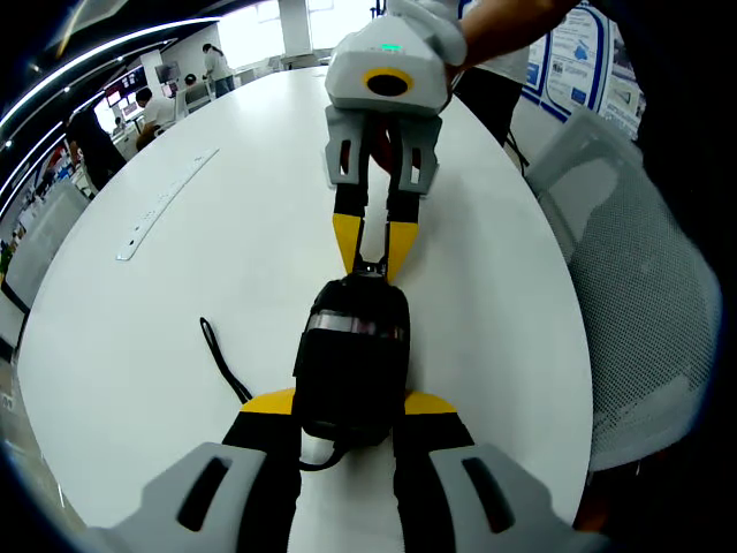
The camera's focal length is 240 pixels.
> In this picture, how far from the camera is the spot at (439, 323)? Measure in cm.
approximately 19 cm
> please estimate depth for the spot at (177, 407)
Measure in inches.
approximately 6 in
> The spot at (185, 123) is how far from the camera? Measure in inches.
approximately 28 in
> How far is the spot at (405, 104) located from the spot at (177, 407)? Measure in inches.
approximately 11 in
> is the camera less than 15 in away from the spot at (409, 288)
yes
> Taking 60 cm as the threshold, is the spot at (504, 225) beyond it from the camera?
no
